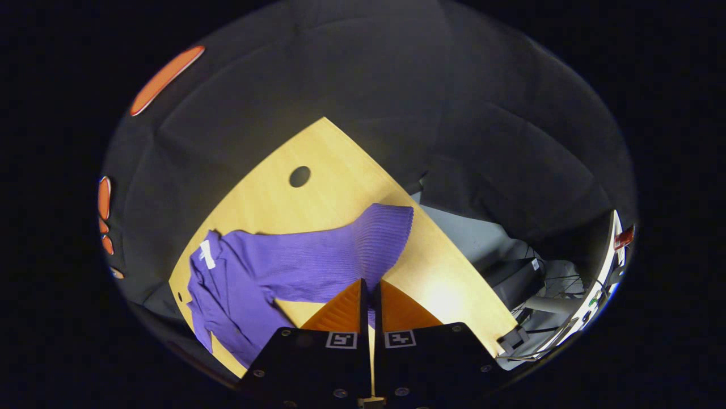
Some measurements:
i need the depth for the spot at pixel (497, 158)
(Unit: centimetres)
Approximately 49.3 centimetres.
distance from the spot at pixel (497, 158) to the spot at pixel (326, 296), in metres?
Approximately 0.688 metres.
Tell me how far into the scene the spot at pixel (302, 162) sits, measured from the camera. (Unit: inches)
Approximately 14.9 inches.
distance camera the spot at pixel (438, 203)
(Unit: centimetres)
Approximately 110.8 centimetres.
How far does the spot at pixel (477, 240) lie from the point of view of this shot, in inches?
Approximately 35.4 inches.
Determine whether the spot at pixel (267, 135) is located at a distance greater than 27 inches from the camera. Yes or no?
No.
